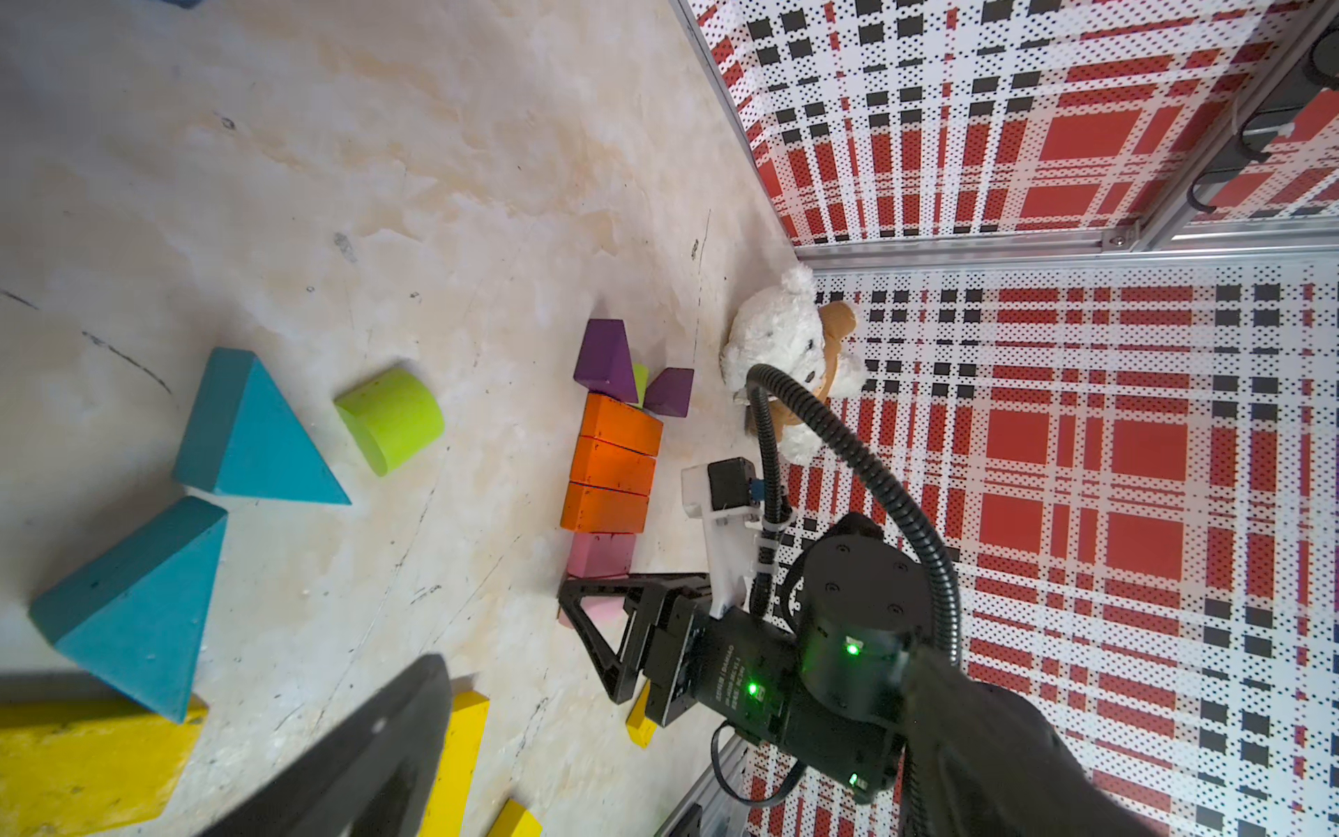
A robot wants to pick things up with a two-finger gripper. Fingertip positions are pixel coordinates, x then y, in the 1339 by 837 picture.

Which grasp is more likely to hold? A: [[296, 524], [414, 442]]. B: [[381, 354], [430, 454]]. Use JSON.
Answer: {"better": "B", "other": "finger_hits_object"}

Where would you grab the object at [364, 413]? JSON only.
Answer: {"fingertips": [[332, 458], [439, 390]]}

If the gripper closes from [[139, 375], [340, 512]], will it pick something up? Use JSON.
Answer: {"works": true}

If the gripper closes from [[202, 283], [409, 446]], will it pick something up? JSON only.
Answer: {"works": false, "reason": "slips"}

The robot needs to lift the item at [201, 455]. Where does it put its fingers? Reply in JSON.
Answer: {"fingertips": [[190, 298], [303, 547]]}

